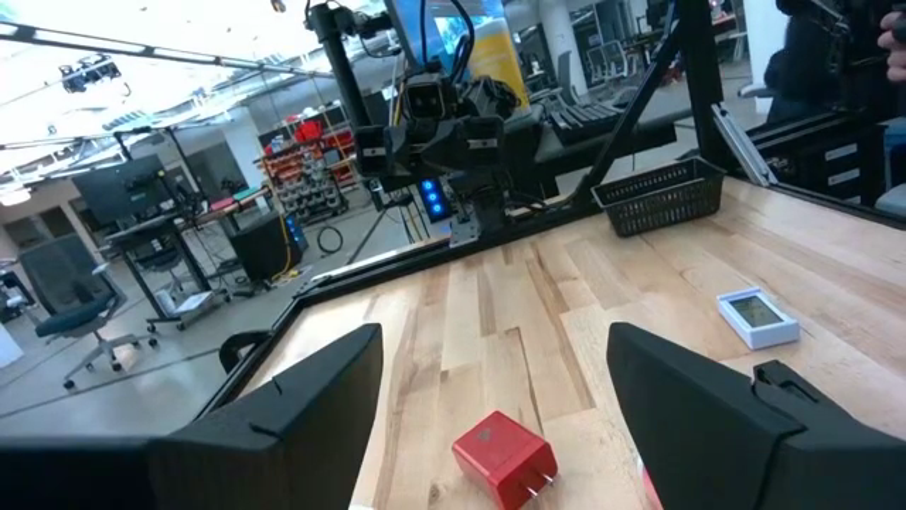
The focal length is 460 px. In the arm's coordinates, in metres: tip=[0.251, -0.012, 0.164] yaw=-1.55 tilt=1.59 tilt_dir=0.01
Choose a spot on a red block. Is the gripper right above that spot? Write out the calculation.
Red block: at (504, 456)
Where the gripper would land: below the picture
Offset right in the picture: about -0.034 m
Offset up in the picture: about 0.134 m
Picture right, in the arm's axes = (cos(yaw), sin(yaw)) = (cos(-1.55), sin(-1.55)) = (0.021, -1.000)
Picture up, in the arm's axes = (-sin(yaw), cos(yaw)) = (1.000, 0.021)
Move = offset right * picture right + offset up * picture up = -0.034 * (0.021, -1.000) + 0.134 * (1.000, 0.021) = (0.133, 0.037) m
Goal = tip + move = (0.251, -0.012) + (0.133, 0.037) = (0.384, 0.025) m
Distance to move = sqrt(0.133^2 + 0.037^2) = 0.138 m
Lined up (within 0.02 m)? 0.138 >= 0.02, so no
